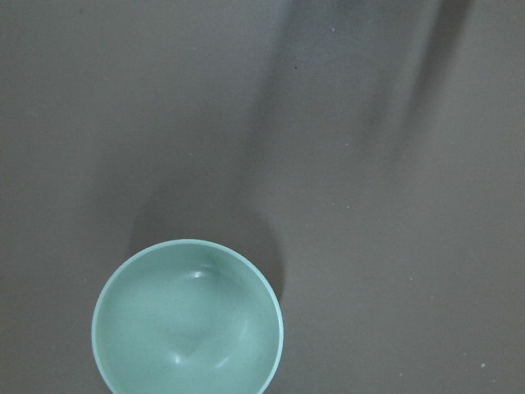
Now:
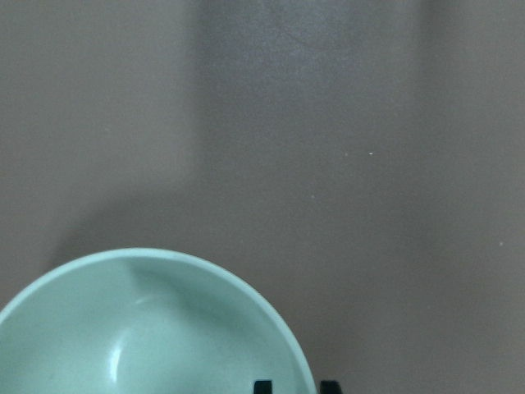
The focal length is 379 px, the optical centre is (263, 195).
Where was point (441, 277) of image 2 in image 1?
[369, 287]
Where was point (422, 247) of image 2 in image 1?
[362, 267]
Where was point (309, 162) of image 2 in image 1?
[307, 202]
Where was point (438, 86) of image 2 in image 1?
[396, 172]
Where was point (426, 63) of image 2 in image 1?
[392, 156]
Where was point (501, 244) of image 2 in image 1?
[410, 275]
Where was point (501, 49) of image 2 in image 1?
[441, 157]
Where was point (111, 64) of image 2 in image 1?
[197, 115]
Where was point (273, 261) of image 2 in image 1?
[272, 257]
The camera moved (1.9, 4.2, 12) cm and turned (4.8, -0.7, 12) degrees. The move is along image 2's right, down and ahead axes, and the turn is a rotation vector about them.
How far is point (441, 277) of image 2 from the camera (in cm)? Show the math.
Match in image 1: (369, 287)
Lens distortion: small
With the camera's turn undone = (369, 287) rotated by (-4.8, 0.7, -12) degrees = (397, 296)
Disparity in x = 397 - 441 = -44 px
Pixels from centre = 397 - 263 = 134 px
Depth = (focal length * move right - pixels from centre * move ahead) / disparity = (379 * 1.9 - 134 * 12) / (-44) = (720.1 - 1608) / (-44) = -887.9 / (-44) = 20.2 cm
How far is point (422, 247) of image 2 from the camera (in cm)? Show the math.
Match in image 1: (362, 267)
Lens distortion: small
With the camera's turn undone = (362, 267) rotated by (-4.8, 0.7, -12) degrees = (385, 277)
Disparity in x = 385 - 422 = -37 px
Pixels from centre = 385 - 263 = 122 px
Depth = (focal length * move right - pixels from centre * move ahead) / disparity = (379 * 1.9 - 122 * 12) / (-37) = (720.1 - 1464) / (-37) = -743.9 / (-37) = 20.1 cm
